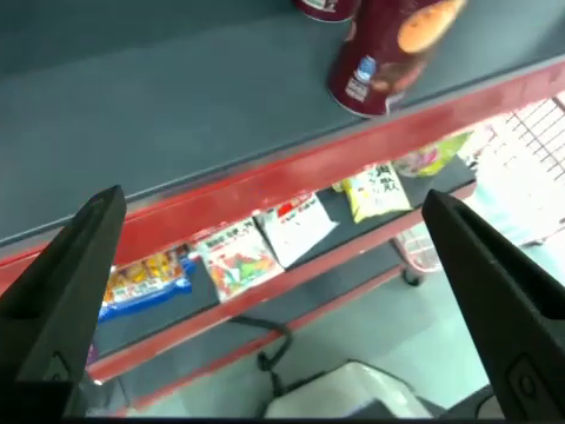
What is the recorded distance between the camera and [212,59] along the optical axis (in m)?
0.33

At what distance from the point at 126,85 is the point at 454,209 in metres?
0.27

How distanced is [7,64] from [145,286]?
38.9cm

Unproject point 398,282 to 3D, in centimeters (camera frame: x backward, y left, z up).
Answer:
(-131.7, -38.1, -23.5)

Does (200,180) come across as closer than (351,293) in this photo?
Yes

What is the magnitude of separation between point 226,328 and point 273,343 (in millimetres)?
158

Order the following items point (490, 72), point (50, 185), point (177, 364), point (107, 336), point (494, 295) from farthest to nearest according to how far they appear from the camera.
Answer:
point (177, 364)
point (107, 336)
point (490, 72)
point (50, 185)
point (494, 295)

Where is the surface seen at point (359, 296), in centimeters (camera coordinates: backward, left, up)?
(-126.3, -24.4, -27.3)

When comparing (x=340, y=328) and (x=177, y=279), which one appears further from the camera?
(x=340, y=328)

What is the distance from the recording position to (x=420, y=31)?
0.27 meters

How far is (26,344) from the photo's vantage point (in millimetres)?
67

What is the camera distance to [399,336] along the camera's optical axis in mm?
1249

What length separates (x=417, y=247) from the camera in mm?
1260

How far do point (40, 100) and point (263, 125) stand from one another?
0.17 meters

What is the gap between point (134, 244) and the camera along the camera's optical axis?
25.8cm

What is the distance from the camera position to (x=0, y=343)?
0.218ft

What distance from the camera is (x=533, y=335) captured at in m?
0.09

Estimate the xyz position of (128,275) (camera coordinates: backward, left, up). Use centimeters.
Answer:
(-59.5, 24.6, -10.1)

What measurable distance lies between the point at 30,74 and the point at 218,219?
18.5 cm

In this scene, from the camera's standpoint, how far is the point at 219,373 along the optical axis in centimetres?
101.3

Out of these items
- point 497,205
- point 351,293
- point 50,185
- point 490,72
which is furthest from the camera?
point 497,205

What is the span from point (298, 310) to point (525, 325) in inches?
40.13

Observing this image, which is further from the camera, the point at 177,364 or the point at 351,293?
the point at 351,293
